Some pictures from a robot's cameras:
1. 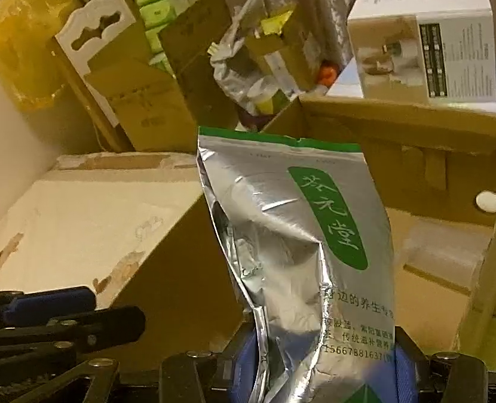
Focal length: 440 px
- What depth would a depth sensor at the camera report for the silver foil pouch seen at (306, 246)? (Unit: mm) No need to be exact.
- 118 millimetres
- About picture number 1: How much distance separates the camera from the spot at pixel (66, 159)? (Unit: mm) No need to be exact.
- 1515 millimetres
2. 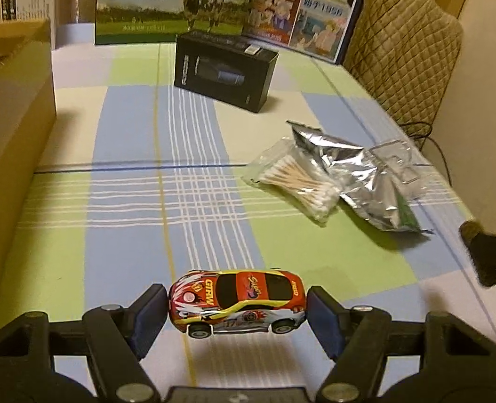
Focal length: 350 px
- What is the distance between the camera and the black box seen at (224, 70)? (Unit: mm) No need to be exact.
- 425 millimetres
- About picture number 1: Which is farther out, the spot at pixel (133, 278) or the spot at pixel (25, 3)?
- the spot at pixel (25, 3)
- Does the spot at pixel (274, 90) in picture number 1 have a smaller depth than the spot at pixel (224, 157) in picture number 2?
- no
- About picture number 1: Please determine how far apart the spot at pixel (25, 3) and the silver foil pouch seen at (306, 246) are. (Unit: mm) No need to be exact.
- 1435 millimetres
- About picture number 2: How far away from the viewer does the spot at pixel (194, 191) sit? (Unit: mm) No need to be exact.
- 330 millimetres
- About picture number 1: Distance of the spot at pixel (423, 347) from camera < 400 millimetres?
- yes
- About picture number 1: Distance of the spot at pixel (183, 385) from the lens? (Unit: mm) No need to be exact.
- 82 millimetres
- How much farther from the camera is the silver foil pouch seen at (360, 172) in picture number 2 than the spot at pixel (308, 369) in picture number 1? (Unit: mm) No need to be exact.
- 250 millimetres
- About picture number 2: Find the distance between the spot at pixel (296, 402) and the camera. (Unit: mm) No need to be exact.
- 57 millimetres
